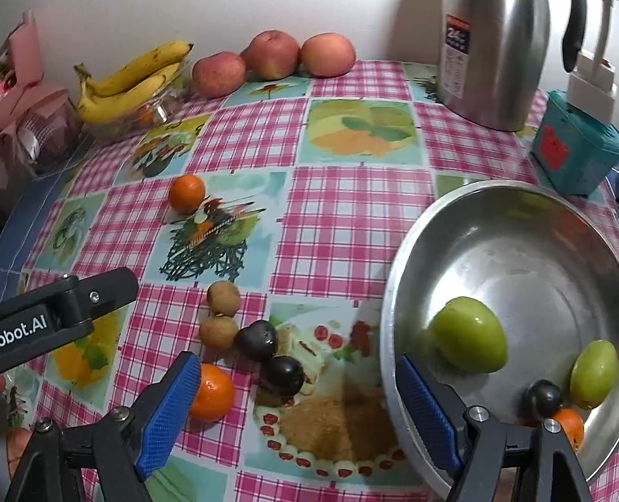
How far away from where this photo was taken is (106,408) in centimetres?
16.7

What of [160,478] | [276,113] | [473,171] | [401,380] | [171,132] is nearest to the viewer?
[401,380]

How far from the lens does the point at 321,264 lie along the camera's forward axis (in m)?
0.207

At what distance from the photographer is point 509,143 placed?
24.8 centimetres

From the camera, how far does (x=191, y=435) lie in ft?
0.509

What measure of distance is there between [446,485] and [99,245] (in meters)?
0.368

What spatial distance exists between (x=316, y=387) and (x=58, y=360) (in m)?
0.267

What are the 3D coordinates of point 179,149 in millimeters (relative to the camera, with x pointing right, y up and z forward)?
(-155, 127, 310)

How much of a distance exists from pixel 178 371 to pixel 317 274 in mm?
128

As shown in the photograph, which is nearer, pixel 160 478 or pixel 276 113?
pixel 160 478

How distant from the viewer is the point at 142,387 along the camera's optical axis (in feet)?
0.578

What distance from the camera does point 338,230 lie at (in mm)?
218

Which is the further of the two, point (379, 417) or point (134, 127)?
point (134, 127)

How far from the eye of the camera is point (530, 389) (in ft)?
0.422

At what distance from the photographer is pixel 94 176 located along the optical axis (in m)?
0.329

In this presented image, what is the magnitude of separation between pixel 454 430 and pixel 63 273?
1.270 feet

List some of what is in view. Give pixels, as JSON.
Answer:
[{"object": "tangerine", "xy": [572, 425]}, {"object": "pink bouquet", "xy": [11, 111]}, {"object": "steel kettle", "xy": [495, 36]}, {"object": "teal box", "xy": [577, 149]}, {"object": "dark plum", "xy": [543, 398]}, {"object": "steel bowl", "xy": [546, 238]}]

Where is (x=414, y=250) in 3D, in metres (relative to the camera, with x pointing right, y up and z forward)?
(0.064, 0.001, 0.168)
